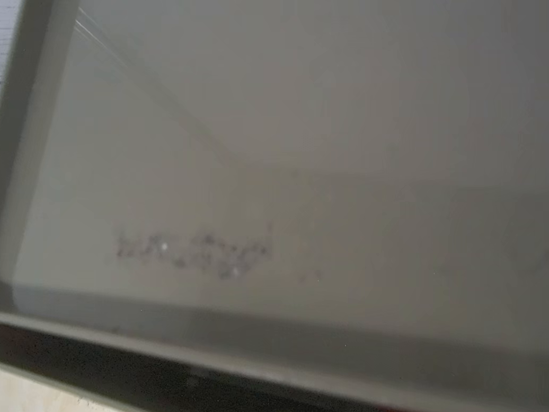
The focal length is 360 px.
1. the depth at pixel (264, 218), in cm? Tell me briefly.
Roughly 6.8 cm.
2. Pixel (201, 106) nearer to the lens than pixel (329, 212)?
no
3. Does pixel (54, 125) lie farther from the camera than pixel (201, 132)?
yes
